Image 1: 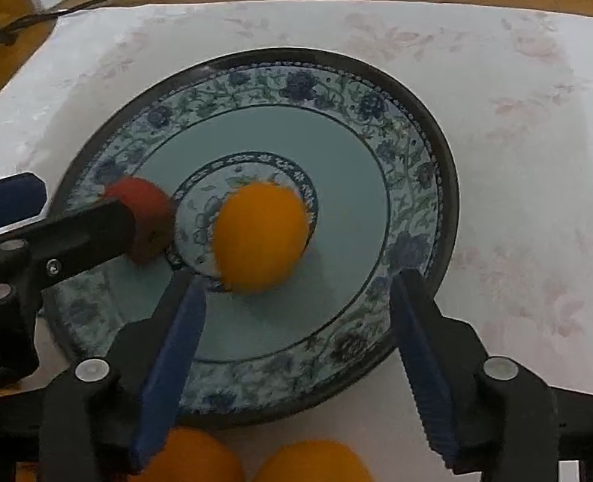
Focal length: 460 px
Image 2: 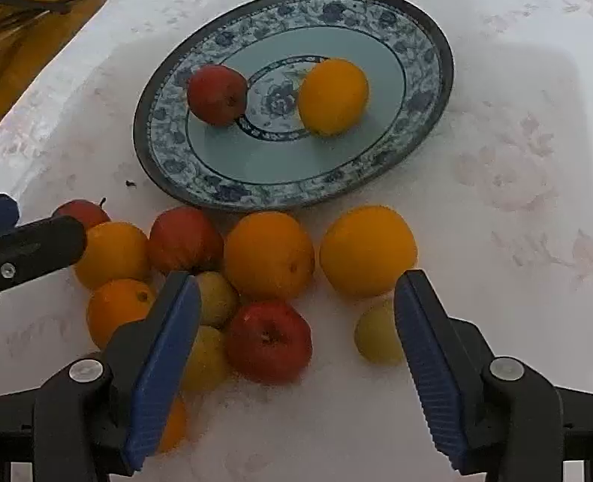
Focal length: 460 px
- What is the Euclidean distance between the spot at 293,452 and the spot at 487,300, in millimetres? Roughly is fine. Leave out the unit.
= 91
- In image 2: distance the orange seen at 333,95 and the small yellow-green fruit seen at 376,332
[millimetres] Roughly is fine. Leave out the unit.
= 108
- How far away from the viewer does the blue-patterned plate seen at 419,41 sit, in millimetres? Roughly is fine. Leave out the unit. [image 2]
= 228
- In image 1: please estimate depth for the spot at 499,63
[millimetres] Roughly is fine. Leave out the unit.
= 206
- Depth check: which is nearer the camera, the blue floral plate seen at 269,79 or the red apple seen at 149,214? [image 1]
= red apple
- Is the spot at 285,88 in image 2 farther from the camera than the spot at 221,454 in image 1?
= yes
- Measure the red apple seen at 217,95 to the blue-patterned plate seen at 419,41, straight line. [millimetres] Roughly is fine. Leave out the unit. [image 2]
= 113
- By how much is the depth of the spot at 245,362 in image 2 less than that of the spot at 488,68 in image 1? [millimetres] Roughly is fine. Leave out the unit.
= 50
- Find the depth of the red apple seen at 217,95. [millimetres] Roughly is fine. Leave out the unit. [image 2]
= 222
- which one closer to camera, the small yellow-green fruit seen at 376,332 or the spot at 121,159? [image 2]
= small yellow-green fruit seen at 376,332
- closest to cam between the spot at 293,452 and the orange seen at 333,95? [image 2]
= spot at 293,452
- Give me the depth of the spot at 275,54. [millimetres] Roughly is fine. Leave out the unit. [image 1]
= 215
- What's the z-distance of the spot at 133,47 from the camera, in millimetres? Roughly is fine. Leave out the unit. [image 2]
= 321
